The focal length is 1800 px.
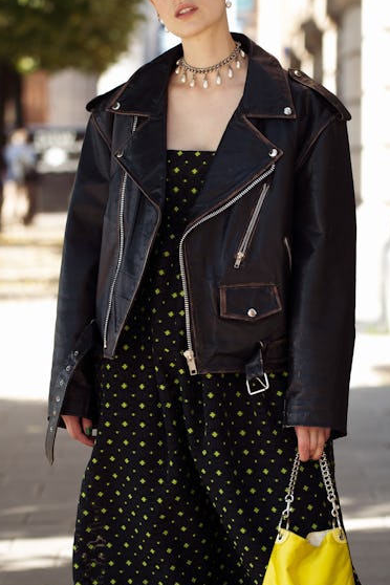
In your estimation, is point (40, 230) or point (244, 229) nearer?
point (244, 229)

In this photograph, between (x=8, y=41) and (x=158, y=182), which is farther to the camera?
(x=8, y=41)

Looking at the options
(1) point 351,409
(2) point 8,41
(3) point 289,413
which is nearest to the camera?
(3) point 289,413

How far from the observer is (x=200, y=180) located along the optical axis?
379 cm

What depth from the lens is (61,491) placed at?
7964mm

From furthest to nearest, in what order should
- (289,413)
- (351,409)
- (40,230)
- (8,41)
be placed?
1. (40,230)
2. (8,41)
3. (351,409)
4. (289,413)

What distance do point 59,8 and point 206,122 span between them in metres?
24.3

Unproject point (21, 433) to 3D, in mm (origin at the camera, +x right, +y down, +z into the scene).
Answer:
(-927, 754, 9648)

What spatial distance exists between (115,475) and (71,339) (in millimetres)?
310

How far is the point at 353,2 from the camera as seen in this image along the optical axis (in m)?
17.7

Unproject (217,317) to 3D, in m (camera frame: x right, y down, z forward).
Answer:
(0.05, 0.05, 3.70)

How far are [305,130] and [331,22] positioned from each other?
17233 mm

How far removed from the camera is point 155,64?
3955 mm

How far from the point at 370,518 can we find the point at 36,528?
1.34 m

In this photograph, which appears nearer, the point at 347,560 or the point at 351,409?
the point at 347,560

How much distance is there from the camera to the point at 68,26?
2815 centimetres

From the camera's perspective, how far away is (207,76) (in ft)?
12.8

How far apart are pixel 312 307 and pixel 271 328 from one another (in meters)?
0.10

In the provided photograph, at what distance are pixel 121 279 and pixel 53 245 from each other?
2485 cm

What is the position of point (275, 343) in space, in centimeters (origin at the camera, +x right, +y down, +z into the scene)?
(17, 11, 373)

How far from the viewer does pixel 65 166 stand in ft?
140

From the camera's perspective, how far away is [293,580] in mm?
3635

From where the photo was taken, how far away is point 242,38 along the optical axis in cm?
401
